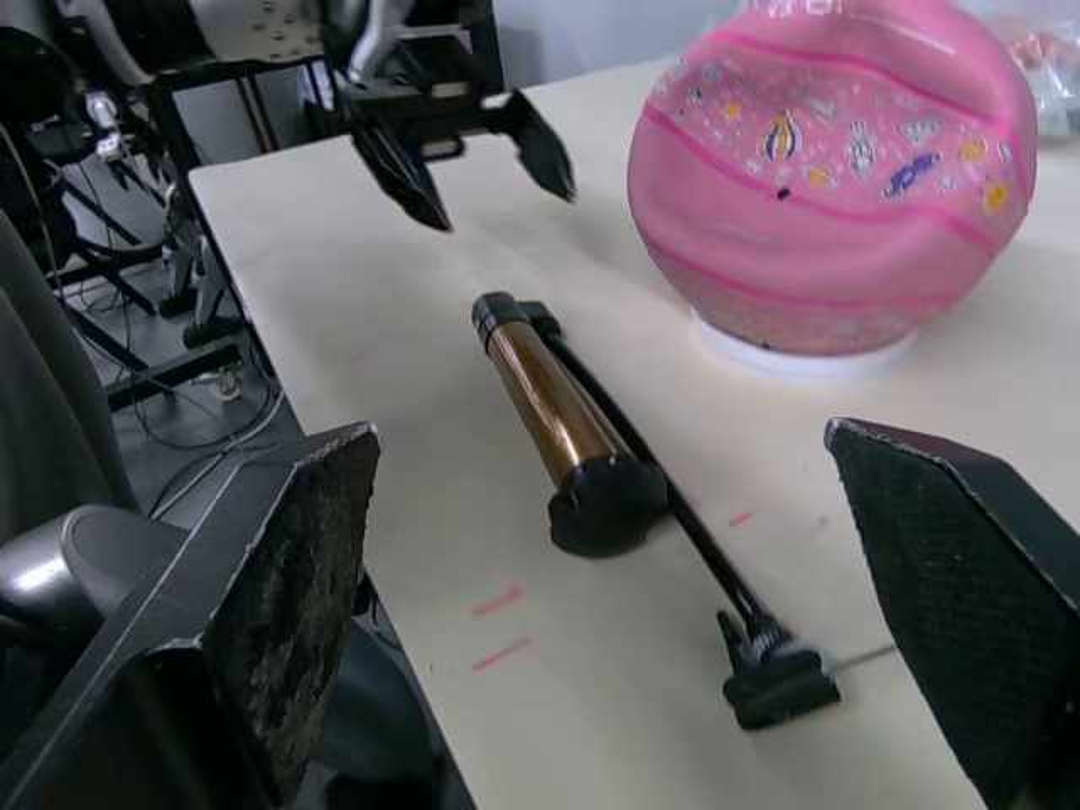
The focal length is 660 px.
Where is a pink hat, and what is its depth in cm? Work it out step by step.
Location: (834, 161)
Endpoints: (630, 178), (1033, 178)
Size in pixels = 1033 - 630 = 403 px
Physical size ~ 16.3 cm
Distance from the camera = focal length * physical size / size in pixels = 660 * 16.3 / 403 = 26.7 cm
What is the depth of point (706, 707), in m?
0.19
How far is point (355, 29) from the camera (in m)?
0.33
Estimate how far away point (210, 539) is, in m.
0.06
